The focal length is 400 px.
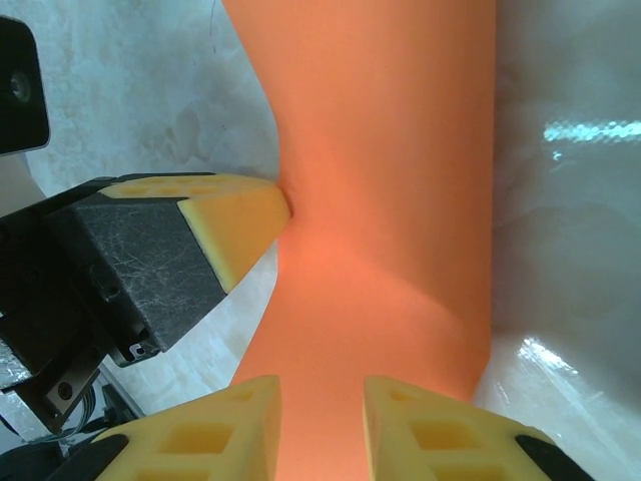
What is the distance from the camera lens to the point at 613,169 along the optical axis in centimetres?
7.8

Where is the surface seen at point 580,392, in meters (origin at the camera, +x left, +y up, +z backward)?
(-0.062, -0.035, -0.093)

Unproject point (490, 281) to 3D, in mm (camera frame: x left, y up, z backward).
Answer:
(-44, -9, -102)

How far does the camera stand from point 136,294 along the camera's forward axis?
12.3 cm

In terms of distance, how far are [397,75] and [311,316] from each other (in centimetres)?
9.5

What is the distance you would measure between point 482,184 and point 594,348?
4.5 centimetres

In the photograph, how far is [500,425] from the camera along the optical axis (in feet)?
0.216

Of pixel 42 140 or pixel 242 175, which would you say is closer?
pixel 42 140

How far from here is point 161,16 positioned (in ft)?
0.626

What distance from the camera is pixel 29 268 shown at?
0.375 ft

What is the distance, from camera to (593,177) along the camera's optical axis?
0.267 ft

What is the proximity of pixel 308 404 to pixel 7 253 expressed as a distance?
0.126m

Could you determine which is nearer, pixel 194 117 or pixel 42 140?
pixel 42 140

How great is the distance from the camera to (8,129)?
0.390ft

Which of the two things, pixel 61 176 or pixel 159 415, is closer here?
pixel 159 415

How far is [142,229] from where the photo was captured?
11.9cm

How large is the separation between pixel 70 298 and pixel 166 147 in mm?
118

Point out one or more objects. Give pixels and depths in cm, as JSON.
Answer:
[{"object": "sheet", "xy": [391, 150], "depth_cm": 11.5}]
